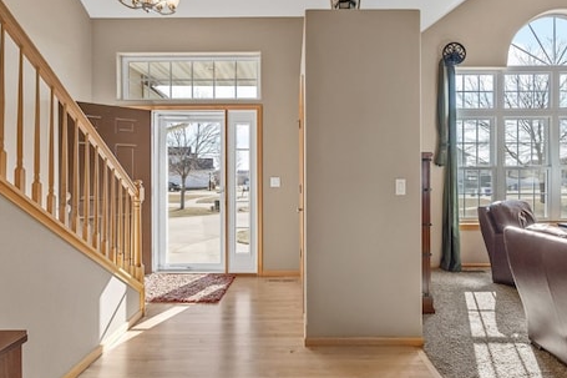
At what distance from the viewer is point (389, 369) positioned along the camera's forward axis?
2.17m

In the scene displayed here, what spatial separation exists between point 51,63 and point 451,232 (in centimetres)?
488

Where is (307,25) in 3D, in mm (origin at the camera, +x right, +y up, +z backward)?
(166, 1111, -2427)

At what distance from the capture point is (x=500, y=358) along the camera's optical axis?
2272mm

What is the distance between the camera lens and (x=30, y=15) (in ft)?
11.8

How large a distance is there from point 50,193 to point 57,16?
2.79 metres

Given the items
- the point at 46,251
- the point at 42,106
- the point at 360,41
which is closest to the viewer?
the point at 46,251

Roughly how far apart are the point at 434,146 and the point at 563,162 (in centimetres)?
179

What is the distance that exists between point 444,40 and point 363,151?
303cm

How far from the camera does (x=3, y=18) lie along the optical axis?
5.86 ft

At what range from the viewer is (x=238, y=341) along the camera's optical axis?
2.61 meters

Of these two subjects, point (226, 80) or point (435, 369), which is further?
point (226, 80)

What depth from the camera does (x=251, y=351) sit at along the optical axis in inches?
96.5

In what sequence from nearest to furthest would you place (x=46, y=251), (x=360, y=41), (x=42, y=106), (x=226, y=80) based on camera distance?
(x=46, y=251), (x=360, y=41), (x=42, y=106), (x=226, y=80)

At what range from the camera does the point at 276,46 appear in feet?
14.2

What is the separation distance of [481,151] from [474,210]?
785mm

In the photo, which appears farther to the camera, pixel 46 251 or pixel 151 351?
pixel 151 351

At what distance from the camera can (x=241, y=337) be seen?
105 inches

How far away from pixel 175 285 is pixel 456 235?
3370 mm

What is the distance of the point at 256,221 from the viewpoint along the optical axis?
14.5 ft

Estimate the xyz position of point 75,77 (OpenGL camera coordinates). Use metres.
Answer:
(-2.35, 1.26, -4.18)

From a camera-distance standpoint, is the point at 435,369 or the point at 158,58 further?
the point at 158,58

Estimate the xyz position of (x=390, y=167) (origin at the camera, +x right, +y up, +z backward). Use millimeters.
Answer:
(741, 147, -2451)
